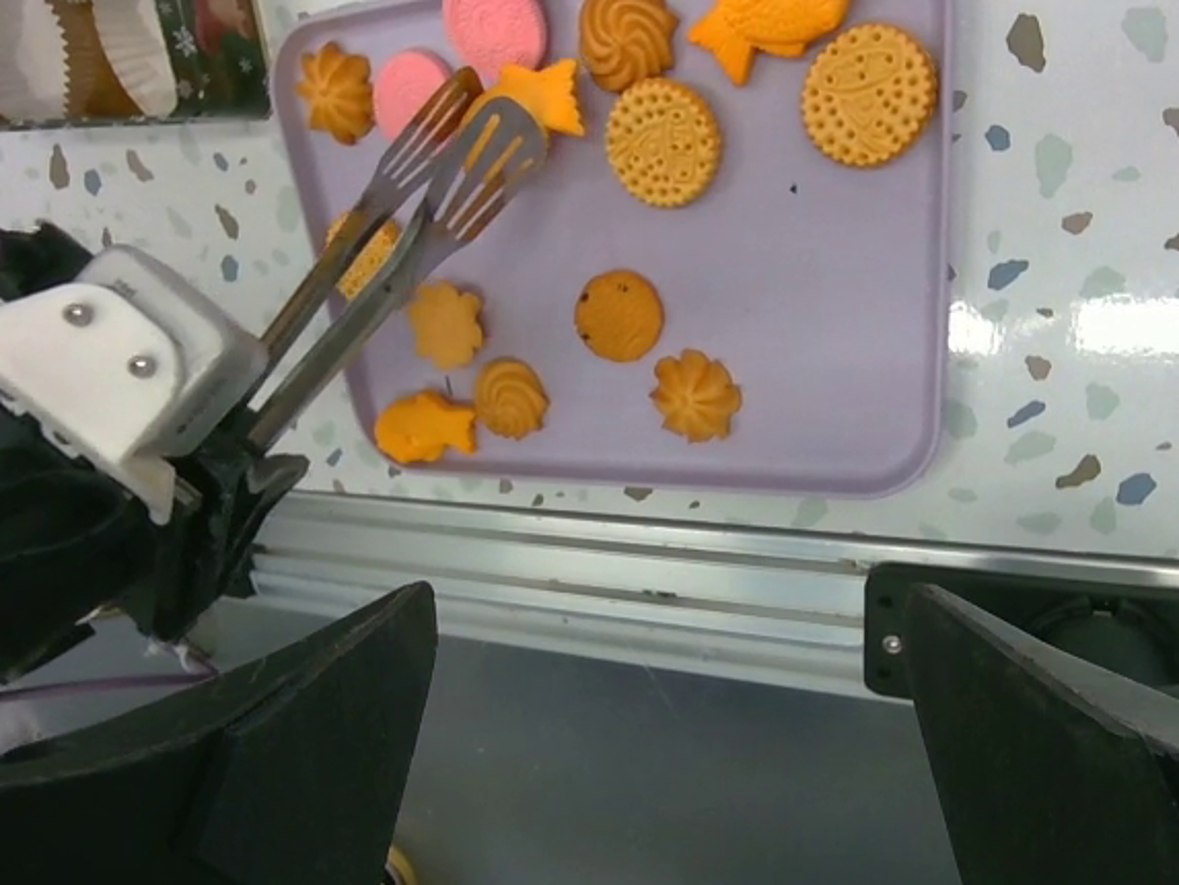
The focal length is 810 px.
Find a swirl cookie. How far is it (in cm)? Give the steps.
Position in the image: (624, 31)
Opposite edges: (581, 46), (671, 46)
Size in the image = 671 − 581 = 90 px
Real size ≈ 3.6 cm
Distance from the camera = focal length × real size ÷ size in the image = 810 × 3.6 ÷ 90 = 32.4 cm
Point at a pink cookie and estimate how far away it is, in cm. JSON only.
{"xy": [414, 73], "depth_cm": 35.3}
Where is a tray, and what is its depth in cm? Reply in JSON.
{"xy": [803, 272], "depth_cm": 33.6}
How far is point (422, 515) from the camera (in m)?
0.472
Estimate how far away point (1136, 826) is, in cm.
7.4
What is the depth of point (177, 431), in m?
0.224
